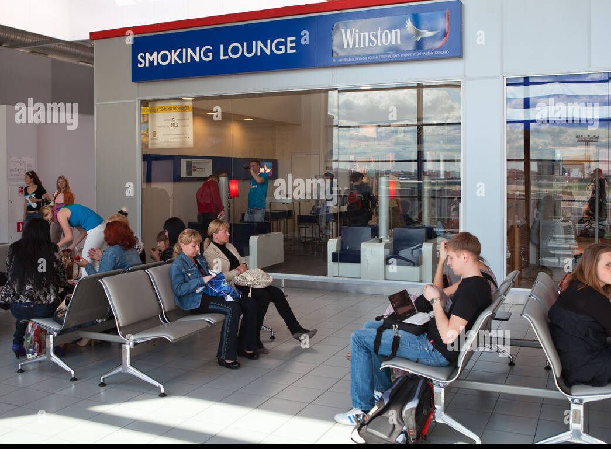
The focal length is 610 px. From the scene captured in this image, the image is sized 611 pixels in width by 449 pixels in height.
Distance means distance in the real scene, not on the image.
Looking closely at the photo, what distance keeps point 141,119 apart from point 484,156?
5.69m

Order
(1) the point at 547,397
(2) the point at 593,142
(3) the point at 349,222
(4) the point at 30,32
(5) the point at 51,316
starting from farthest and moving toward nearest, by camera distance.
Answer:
(4) the point at 30,32
(3) the point at 349,222
(2) the point at 593,142
(5) the point at 51,316
(1) the point at 547,397

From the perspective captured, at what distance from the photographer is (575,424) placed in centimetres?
352

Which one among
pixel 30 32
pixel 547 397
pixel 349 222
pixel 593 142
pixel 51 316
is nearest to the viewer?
pixel 547 397

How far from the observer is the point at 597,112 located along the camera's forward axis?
7591mm

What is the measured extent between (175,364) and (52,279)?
136 cm

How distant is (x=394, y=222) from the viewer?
8.87 meters

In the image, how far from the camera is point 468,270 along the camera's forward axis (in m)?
3.97

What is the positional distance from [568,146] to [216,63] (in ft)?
17.4

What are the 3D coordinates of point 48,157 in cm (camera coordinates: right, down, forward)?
(-564, -148, 1331)

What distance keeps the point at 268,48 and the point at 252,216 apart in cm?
264

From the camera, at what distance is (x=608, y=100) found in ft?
24.7

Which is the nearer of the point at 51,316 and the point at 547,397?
the point at 547,397

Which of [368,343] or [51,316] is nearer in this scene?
[368,343]

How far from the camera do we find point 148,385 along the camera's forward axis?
5029mm

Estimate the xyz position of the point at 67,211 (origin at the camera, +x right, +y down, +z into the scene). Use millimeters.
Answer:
(-2947, -167, 7504)

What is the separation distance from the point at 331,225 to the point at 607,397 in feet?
19.9

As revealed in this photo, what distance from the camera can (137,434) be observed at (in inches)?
155

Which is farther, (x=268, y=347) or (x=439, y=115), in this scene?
(x=439, y=115)

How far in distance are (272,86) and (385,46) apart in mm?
1868

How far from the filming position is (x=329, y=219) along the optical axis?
923cm

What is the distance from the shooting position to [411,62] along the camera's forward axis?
8433mm

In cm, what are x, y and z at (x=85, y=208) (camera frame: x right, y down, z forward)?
(-276, -21, 760)
